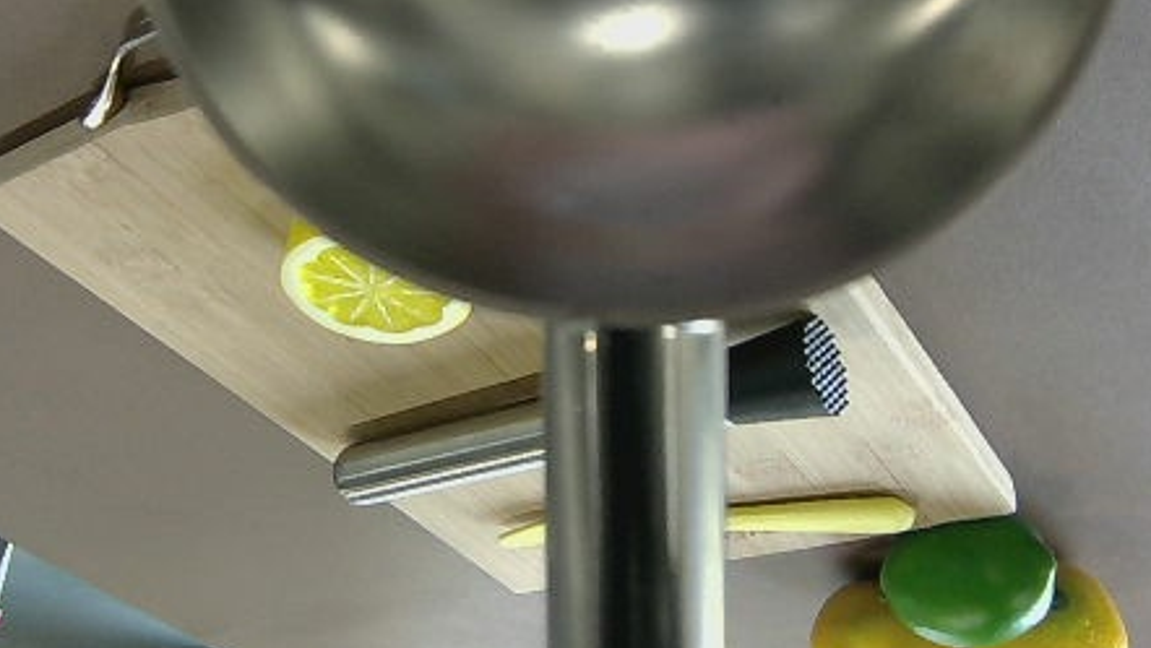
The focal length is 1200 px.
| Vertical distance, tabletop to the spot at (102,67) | 0 mm |
